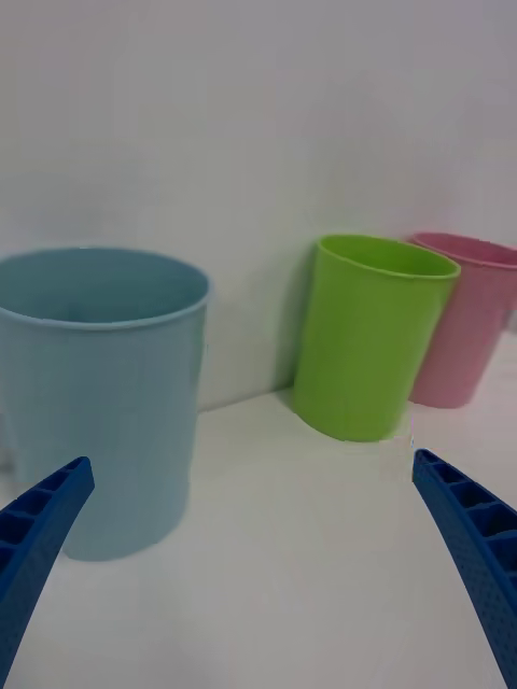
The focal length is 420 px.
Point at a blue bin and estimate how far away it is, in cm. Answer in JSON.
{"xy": [103, 393], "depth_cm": 27.3}
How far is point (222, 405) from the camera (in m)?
0.565
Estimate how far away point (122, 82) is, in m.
0.338
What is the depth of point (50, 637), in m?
0.298
